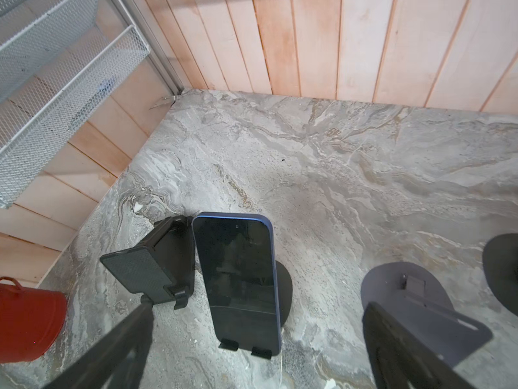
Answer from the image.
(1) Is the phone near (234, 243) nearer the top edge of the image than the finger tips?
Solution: Yes.
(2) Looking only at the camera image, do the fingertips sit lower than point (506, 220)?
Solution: Yes.
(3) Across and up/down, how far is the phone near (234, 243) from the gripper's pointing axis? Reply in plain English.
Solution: The alignment correction needed for the phone near (234, 243) in the end effector's frame is 0.023 meters left and 0.034 meters down.
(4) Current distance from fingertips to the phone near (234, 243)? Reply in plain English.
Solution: The phone near (234, 243) is located 0.096 meters from the end effector's fingertips.
